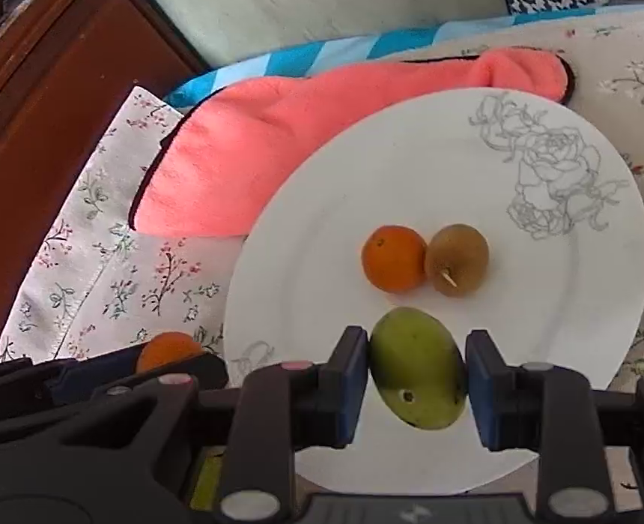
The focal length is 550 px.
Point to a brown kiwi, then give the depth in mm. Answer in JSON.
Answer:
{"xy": [457, 259], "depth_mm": 219}

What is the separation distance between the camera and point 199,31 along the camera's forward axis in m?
0.512

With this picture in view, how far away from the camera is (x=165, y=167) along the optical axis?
37.6 centimetres

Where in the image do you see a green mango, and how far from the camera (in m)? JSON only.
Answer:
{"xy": [418, 378], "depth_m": 0.131}

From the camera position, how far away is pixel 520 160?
248 millimetres

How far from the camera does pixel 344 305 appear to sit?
0.267 m

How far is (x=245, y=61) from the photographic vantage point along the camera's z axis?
482 millimetres

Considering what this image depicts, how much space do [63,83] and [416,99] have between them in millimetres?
325

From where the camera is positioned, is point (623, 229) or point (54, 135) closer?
point (623, 229)

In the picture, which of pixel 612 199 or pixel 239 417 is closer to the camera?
pixel 239 417

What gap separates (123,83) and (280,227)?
0.936 feet

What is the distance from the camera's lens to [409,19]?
38.1 centimetres

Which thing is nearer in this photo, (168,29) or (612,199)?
(612,199)

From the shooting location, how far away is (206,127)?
1.240 feet

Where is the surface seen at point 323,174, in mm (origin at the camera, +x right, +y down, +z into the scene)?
(1, -49, 309)

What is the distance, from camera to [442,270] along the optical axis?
0.727 feet

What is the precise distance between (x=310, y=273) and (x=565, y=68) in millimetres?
172

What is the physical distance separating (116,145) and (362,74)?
0.818 feet

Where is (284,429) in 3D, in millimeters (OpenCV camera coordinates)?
(-6, 24, 79)
